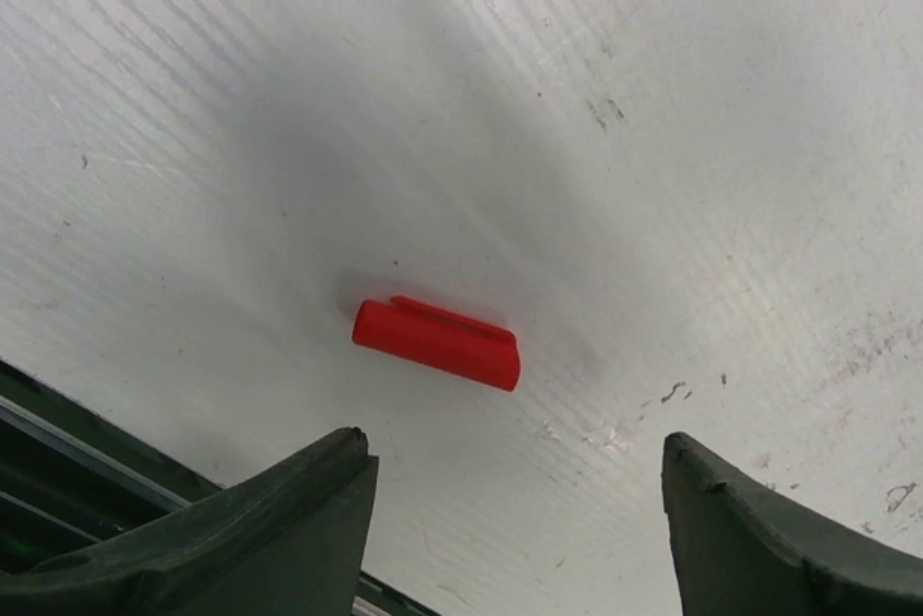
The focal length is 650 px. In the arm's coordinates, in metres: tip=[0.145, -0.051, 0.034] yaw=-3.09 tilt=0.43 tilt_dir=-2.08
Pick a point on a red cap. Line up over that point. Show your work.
Red cap: at (408, 329)
Spot straight below the gripper: (496, 392)
Gap right in the image ≈ -0.020 m
Gap up in the image ≈ 0.019 m
Image right, in the arm's axes = (cos(yaw), sin(yaw)) = (cos(-3.09), sin(-3.09)) = (-0.999, -0.052)
Image up, in the arm's axes = (-sin(yaw), cos(yaw)) = (0.052, -0.999)
Move = gap right * image right + gap up * image up = -0.020 * (-0.999, -0.052) + 0.019 * (0.052, -0.999) = (0.021, -0.018) m
Target = tip + move = (0.145, -0.051) + (0.021, -0.018) = (0.166, -0.069) m
Length of the move = sqrt(0.021^2 + (-0.018)^2) = 0.028 m
Lined up to begin with (within 0.02 m)? 0.028 >= 0.02, so no
